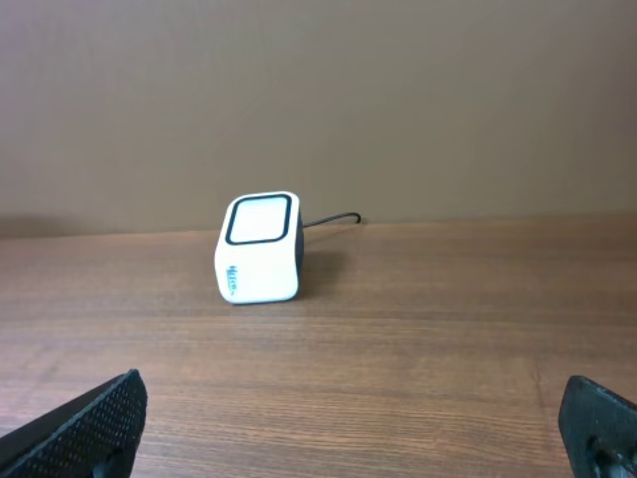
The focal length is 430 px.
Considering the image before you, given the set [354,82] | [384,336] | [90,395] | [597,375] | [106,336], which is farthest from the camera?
[354,82]

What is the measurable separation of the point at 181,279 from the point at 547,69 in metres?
0.519

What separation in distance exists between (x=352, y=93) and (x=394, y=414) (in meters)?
0.401

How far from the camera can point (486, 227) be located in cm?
56.4

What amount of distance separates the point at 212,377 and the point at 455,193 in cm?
39.3

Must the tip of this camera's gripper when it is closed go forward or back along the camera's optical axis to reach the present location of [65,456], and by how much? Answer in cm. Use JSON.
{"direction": "back", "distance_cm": 2.2}

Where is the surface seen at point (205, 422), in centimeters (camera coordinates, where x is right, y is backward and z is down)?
(-8.7, -34.2, 14.3)

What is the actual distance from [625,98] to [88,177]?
2.543 ft

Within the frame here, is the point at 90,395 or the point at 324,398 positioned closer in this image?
the point at 90,395

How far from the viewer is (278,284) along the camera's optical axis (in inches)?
18.54

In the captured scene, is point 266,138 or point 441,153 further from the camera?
point 266,138

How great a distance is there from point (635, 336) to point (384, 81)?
1.283ft

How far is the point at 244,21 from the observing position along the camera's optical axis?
54.9 cm

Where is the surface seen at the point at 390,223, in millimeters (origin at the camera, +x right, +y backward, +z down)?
(107, -625, -22)

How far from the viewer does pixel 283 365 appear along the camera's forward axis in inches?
15.17

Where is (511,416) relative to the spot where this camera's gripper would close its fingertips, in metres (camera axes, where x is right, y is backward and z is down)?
(0.130, -0.201, 0.092)

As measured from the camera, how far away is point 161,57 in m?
0.597

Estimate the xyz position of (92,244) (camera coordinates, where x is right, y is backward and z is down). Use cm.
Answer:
(-36.5, -72.6, 1.0)

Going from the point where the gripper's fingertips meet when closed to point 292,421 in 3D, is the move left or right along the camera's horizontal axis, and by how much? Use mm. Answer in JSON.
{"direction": "left", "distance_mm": 26}

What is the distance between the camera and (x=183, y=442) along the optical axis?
0.327 m

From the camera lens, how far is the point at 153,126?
64.9cm

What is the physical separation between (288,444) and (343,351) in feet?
0.335

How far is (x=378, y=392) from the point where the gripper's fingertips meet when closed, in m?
0.262

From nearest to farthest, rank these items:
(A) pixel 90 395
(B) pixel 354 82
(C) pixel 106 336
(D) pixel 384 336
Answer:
(A) pixel 90 395, (D) pixel 384 336, (C) pixel 106 336, (B) pixel 354 82

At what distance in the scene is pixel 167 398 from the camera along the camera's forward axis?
1.220ft

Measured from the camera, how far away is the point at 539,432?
280 millimetres
